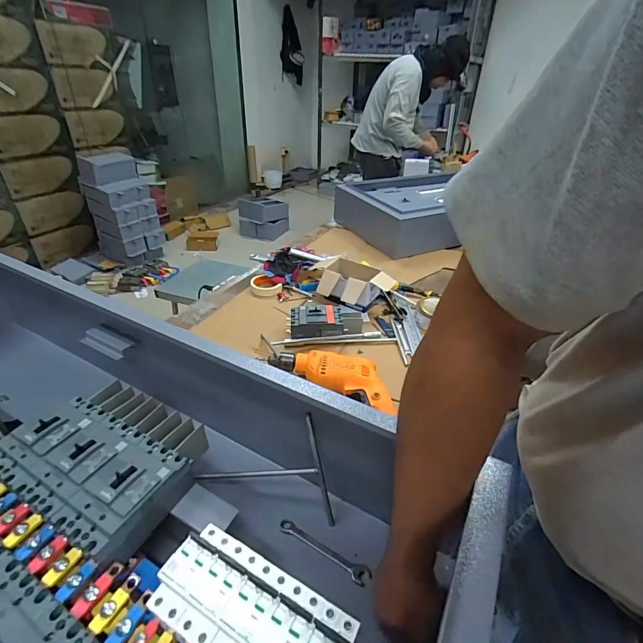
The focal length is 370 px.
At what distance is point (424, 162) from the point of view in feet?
7.072

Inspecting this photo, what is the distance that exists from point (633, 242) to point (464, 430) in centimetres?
18.4

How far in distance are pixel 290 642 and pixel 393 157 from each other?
8.218 ft

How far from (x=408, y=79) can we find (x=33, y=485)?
2310mm

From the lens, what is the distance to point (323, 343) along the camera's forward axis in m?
0.898

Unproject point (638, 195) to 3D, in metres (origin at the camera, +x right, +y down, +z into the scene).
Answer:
(0.141, -0.056, 0.163)

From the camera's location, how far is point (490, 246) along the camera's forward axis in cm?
22.2

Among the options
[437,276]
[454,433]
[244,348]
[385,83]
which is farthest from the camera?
[385,83]

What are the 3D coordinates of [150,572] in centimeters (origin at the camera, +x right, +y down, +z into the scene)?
(-20.5, 30.0, 43.9)

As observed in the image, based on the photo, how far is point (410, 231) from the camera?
1.367 metres

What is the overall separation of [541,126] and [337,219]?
1.400m

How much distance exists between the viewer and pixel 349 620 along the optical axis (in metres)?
0.329

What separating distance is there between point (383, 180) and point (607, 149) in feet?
5.204

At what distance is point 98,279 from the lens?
2.300 metres

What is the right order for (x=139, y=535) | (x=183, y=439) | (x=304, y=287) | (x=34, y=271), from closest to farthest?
(x=139, y=535), (x=183, y=439), (x=34, y=271), (x=304, y=287)

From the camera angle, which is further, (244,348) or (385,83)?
(385,83)

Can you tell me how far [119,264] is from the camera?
2.594 m

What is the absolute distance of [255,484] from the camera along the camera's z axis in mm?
589

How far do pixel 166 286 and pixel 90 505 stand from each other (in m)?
1.377

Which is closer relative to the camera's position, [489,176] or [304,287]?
[489,176]

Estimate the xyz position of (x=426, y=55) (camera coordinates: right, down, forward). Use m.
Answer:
(0.566, -1.442, 1.985)

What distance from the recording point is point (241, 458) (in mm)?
648

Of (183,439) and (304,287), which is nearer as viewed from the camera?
(183,439)
